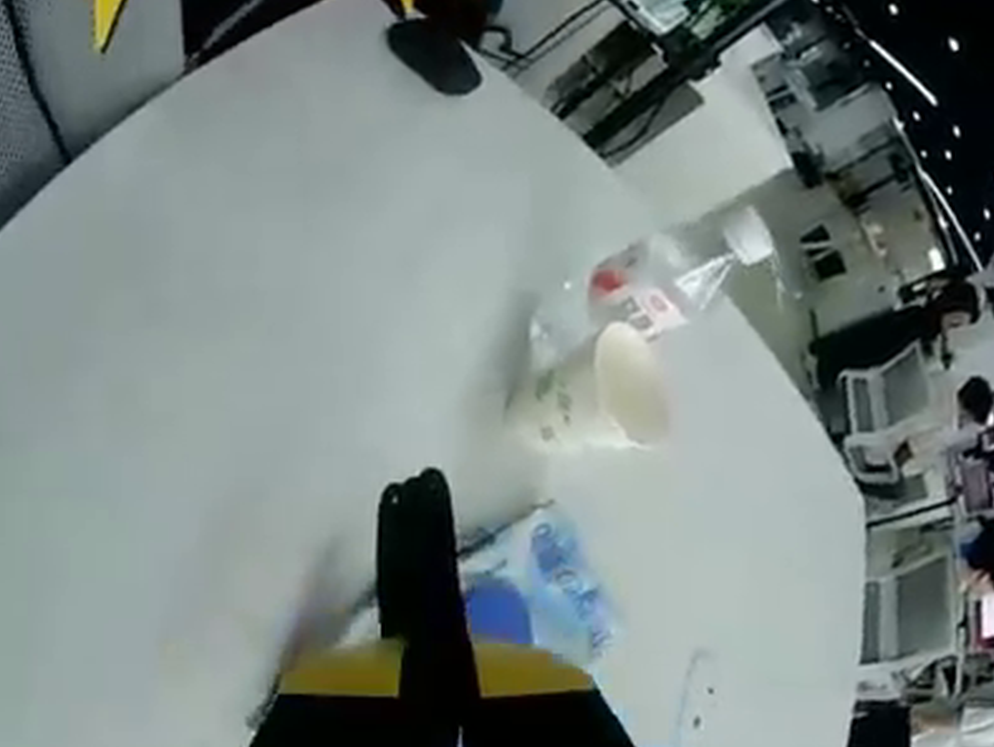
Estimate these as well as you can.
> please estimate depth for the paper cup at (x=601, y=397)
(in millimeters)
Approximately 273 millimeters.
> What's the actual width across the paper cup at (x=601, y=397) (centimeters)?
Around 6.0 centimeters across.
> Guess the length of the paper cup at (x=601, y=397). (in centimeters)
I'd put the paper cup at (x=601, y=397) at 8.6 centimeters.
